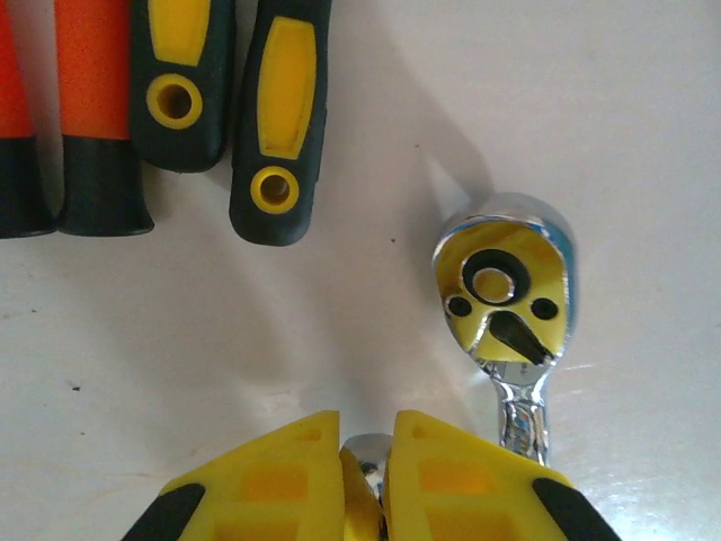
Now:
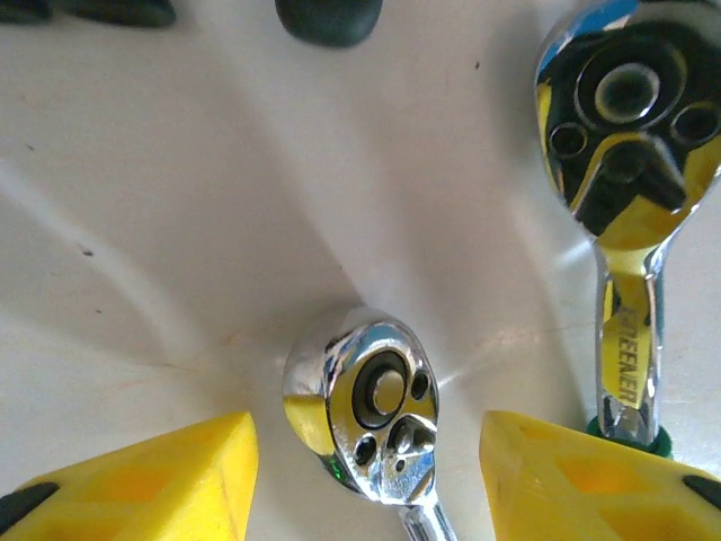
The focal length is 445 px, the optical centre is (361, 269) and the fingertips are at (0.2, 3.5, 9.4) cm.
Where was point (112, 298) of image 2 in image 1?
[94, 422]
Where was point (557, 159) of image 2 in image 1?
[453, 317]
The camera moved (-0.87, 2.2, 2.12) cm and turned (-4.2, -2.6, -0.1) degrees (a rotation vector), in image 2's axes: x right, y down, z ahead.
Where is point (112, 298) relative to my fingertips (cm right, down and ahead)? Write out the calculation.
Same point in image 1: (94, 422)
Lens distortion: small
With the camera's turn undone = (94, 422) rotated by (4.2, 2.6, 0.1) degrees = (126, 383)
Parallax in y = 383 - 298 = 85 px
Pixels from centre = 383 - 269 = 114 px
Depth = (focal length * move down - pixels from centre * move ahead) / parallax = (445 * 2.2 - 114 * 2.12) / 85 = (979 - 241.68) / 85 = 737.32 / 85 = 8.7 cm
Right of the camera = (x - centre x) * depth / focal length = (112 - 361) * 8.7 / 445 = -4.9 cm
Down from the camera = (y - centre y) * depth / focal length = (298 - 269) * 8.7 / 445 = 0.6 cm
Offset = (right, down, depth) - fingertips = (-4.9, 0.6, 8.7) - (0.2, 3.5, 9.4) = (-5.1, -2.9, -0.7) cm
Between the fingers? no
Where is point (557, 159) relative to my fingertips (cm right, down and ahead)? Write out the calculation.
Same point in image 1: (453, 317)
Lens distortion: small
With the camera's turn undone = (453, 317) rotated by (4.2, 2.6, 0.1) degrees = (474, 285)
Parallax in y = 285 - 159 = 126 px
Pixels from centre = 285 - 269 = 16 px
Depth = (focal length * move down - pixels from centre * move ahead) / parallax = (445 * 2.2 - 16 * 2.12) / 126 = (979 - 33.92) / 126 = 945.08 / 126 = 7.5 cm
Right of the camera = (x - centre x) * depth / focal length = (557 - 361) * 7.5 / 445 = 3.3 cm
Down from the camera = (y - centre y) * depth / focal length = (159 - 269) * 7.5 / 445 = -1.9 cm
Offset = (right, down, depth) - fingertips = (3.3, -1.9, 7.5) - (0.2, 3.5, 9.4) = (3.1, -5.4, -1.9) cm
Between the fingers? no
